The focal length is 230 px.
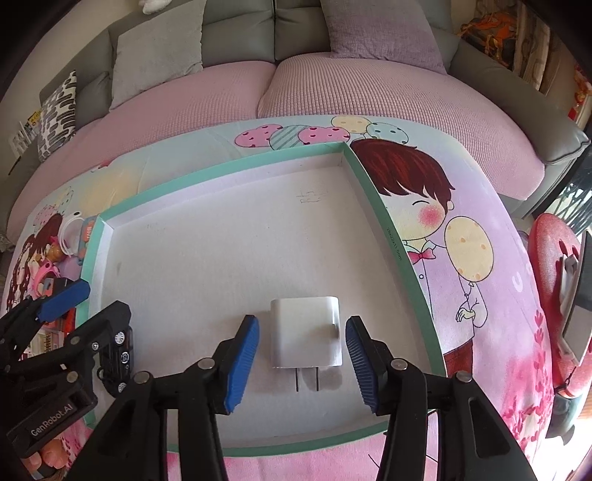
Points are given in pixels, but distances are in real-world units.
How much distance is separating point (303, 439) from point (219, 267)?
0.472ft

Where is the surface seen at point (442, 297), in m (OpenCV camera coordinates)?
(0.111, 0.028, 0.151)

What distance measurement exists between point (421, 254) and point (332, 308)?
0.312 feet

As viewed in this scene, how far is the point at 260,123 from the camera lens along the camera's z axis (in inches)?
11.04

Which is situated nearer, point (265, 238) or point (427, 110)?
point (265, 238)

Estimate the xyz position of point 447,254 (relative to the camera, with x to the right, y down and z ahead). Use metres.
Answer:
(0.126, -0.006, 0.165)

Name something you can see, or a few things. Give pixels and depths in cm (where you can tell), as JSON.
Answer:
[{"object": "red stool", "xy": [551, 259]}, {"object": "car", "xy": [124, 357], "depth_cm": 12.7}, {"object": "white plug charger", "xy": [303, 340], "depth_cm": 12.4}]

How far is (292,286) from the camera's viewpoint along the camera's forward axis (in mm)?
166

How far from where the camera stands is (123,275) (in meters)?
0.180

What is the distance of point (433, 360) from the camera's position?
0.389 ft

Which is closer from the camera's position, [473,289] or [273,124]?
[473,289]

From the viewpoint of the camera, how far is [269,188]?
0.209 meters

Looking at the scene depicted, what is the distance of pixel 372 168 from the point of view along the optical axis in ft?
0.707

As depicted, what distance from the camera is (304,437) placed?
4.59 inches

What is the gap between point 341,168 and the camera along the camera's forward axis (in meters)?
0.212

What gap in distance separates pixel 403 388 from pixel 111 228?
311mm

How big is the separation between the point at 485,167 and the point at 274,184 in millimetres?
455

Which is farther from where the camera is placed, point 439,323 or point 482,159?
point 482,159
